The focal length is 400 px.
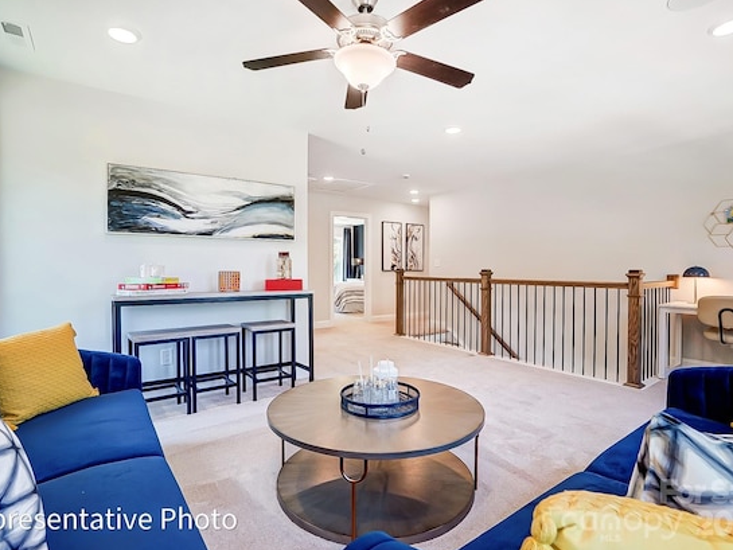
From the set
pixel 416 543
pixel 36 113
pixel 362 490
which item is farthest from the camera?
pixel 36 113

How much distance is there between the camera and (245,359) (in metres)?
3.66

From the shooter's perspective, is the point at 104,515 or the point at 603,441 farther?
the point at 603,441

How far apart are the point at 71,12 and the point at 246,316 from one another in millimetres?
2498

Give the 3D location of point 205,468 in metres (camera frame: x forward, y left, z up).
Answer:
(2.20, 0.89, -1.06)

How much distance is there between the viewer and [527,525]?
1090mm

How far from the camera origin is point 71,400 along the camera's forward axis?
75.4 inches

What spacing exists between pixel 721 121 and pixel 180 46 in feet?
15.1

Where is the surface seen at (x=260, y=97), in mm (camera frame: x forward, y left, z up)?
(3158, 847, 1418)

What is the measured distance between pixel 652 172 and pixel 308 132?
4.04 meters

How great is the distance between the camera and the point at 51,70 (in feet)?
9.16

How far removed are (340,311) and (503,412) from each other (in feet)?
20.2

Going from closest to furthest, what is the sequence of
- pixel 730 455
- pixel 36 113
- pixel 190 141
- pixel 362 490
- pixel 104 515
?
pixel 730 455 < pixel 104 515 < pixel 362 490 < pixel 36 113 < pixel 190 141

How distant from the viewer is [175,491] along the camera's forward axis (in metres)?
1.24

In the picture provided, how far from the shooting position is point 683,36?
2.26 m

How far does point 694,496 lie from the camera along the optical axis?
602 mm

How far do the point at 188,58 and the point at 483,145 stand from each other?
3.09 m

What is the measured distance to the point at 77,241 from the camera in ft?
9.96

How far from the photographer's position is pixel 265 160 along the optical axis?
3861 mm

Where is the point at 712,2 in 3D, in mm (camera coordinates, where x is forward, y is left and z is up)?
(1960, -1726, 1364)

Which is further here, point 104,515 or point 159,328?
point 159,328

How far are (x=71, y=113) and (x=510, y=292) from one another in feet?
18.4

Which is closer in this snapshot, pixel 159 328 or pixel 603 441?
pixel 603 441
